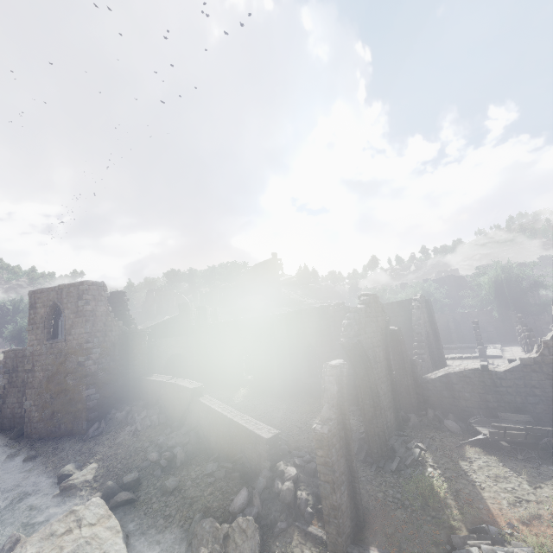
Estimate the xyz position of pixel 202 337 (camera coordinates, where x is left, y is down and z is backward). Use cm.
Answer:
(800, 660, -2994)

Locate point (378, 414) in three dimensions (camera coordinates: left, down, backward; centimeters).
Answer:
(-468, 630, -1264)

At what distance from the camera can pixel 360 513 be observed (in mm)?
9617

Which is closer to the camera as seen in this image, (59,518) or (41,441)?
(59,518)

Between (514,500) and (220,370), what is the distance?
24.3 metres

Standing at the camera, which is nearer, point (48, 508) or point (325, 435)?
point (325, 435)

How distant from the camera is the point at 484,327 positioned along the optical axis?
1533 inches

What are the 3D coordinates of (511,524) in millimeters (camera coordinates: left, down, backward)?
(-7445, 7827, -8742)

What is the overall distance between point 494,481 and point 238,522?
9871 millimetres

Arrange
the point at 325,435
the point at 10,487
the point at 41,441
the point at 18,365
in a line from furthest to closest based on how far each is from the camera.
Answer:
the point at 18,365
the point at 41,441
the point at 10,487
the point at 325,435

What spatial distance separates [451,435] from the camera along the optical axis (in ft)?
48.0

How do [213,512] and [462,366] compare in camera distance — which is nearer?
[213,512]

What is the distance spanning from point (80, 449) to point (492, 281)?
160 feet

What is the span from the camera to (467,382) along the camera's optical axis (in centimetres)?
1620

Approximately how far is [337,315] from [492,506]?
12931 millimetres

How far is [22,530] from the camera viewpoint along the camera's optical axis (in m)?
12.7

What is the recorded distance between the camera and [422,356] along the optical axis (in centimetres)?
2075

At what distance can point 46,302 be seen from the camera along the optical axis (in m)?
22.4

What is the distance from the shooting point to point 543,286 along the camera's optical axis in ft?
118

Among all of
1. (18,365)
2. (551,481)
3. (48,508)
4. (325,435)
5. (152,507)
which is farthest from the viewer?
(18,365)

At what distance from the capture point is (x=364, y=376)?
1288cm

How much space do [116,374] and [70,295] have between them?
289 inches

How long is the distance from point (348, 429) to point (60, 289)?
2388 centimetres
